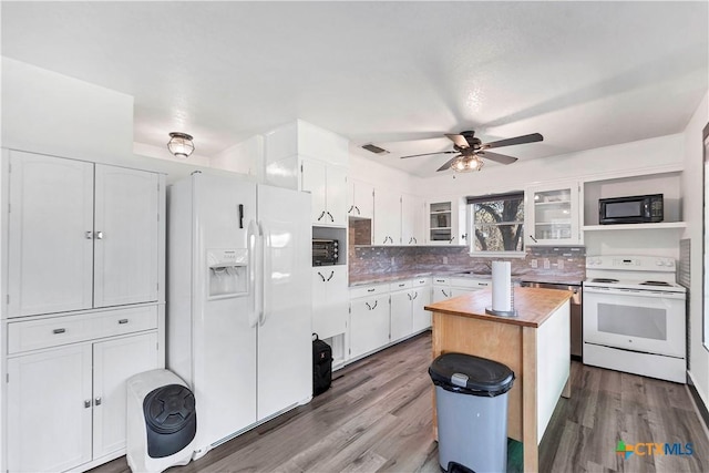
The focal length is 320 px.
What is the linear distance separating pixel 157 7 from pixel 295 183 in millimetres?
1621

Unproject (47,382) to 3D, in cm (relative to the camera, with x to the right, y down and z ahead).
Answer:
(-176, 84, 181)

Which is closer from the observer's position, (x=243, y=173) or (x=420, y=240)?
(x=243, y=173)

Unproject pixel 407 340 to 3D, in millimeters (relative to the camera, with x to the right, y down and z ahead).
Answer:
(733, 1451, 4395)

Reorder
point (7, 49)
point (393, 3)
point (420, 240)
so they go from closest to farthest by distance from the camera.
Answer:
point (393, 3) → point (7, 49) → point (420, 240)

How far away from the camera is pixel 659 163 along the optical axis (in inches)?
132

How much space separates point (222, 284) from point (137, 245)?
0.62 m

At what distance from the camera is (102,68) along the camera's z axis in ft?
6.65

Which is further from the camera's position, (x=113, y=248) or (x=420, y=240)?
(x=420, y=240)

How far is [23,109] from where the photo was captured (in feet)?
6.56

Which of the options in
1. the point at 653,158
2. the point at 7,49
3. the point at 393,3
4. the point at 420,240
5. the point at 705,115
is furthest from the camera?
the point at 420,240

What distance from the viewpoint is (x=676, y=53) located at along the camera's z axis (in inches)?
73.9

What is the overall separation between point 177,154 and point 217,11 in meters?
2.13

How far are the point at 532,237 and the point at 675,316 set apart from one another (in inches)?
60.0

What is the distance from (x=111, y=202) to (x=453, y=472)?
2.69 meters

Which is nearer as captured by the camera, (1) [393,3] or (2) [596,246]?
(1) [393,3]

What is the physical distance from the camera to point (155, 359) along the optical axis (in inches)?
87.4

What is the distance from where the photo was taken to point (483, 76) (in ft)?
7.06

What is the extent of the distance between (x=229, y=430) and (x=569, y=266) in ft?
13.8

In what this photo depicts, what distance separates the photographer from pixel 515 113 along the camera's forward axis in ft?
8.91

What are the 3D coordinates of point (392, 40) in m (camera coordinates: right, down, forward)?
(0.21, -1.10, 1.77)

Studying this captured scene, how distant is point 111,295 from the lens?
205cm

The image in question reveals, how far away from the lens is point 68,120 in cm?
216
